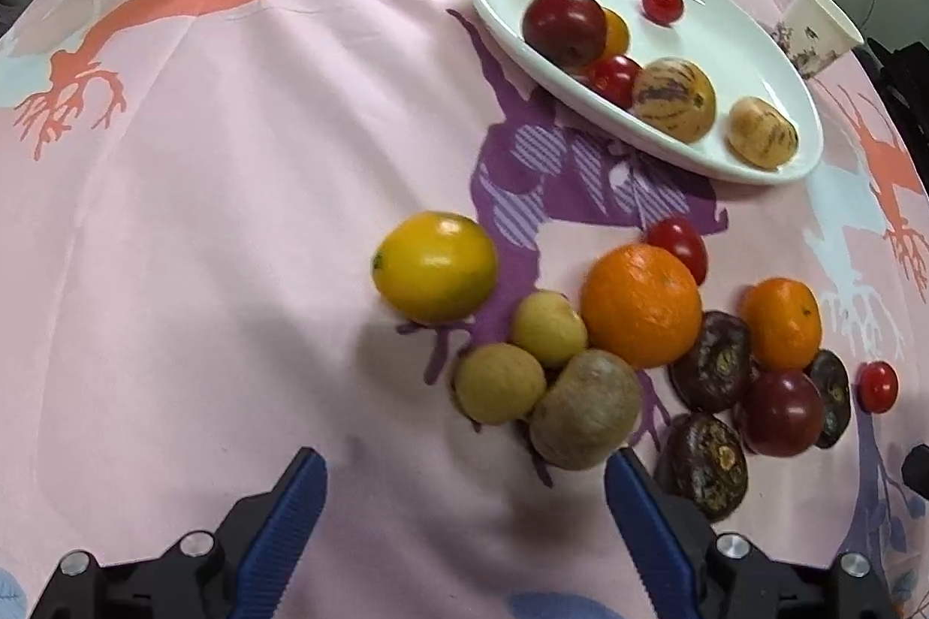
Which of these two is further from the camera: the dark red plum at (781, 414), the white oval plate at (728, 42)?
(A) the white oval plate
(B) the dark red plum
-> A
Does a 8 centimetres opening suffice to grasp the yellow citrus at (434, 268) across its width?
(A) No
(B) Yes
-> B
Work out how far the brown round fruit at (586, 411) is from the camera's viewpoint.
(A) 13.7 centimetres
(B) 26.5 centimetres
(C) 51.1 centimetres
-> A
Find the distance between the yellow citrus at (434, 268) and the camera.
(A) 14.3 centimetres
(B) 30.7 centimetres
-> A
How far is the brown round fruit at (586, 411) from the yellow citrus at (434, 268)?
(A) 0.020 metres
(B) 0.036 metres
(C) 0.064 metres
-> C
